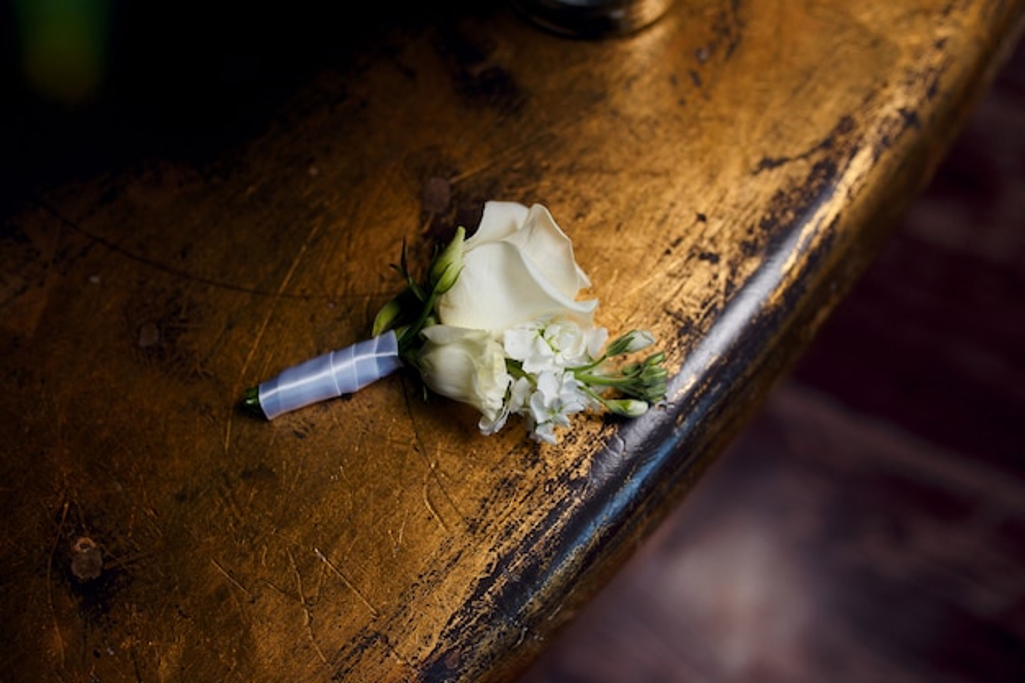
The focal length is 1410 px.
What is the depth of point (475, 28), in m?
0.496
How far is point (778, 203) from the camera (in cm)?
45.5
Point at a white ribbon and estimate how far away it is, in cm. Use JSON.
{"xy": [331, 375], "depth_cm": 40.9}
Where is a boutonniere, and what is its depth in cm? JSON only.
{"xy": [490, 336], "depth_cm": 38.5}
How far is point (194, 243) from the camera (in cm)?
44.8
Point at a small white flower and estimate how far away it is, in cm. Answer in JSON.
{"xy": [552, 344], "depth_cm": 38.8}
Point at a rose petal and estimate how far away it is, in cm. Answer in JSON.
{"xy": [505, 292], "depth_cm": 39.4}
